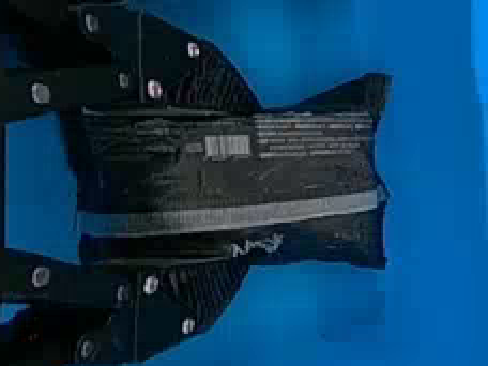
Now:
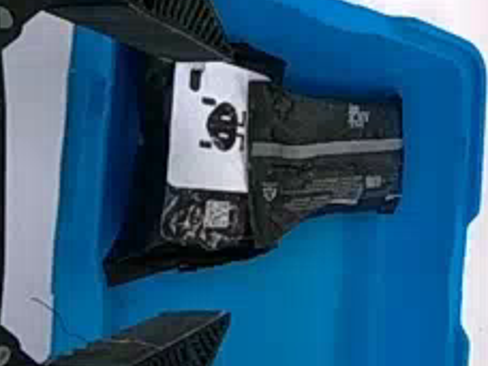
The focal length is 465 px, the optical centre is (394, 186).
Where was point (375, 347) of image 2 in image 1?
[385, 192]
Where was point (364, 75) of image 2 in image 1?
out of view
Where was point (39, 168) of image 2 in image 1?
out of view
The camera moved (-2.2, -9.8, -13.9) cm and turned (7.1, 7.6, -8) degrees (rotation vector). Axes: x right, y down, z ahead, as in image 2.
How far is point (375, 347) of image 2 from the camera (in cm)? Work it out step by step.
Match in image 1: (385, 192)
Lens distortion: small
Corrected for the turn = (385, 192) rotated by (-7.1, -7.6, 8) degrees = (318, 245)
Parallax in y = 245 − 347 = -102 px
Pixels from centre = 245 − 186 = 59 px
Depth = (focal length × move down − pixels from centre × move ahead) / parallax = (465 × (-9.8) − 59 × (-13.9)) / (-102) = (-4557 − (-820.1)) / (-102) = -3736.9 / (-102) = 36.6 cm
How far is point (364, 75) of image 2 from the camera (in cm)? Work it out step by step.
Match in image 1: out of view, so can't triangulate
Depth by eye ≈ 31.5 cm
